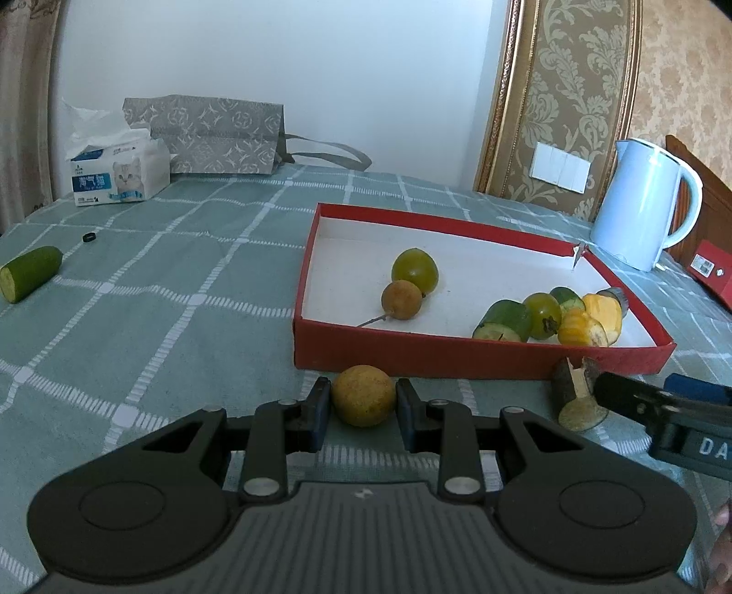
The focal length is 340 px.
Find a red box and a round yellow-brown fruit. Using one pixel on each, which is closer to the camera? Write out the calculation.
Red box: at (486, 265), depth: about 32.5 cm
Round yellow-brown fruit: at (364, 395), depth: about 13.8 cm
Compare the depths: 13.8 < 32.5
Closer: round yellow-brown fruit
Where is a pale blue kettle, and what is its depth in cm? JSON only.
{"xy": [636, 209], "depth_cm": 44.6}
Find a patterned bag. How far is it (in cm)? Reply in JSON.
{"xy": [212, 135], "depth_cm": 45.2}
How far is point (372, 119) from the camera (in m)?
0.711
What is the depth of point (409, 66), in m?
0.643
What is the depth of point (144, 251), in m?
0.264
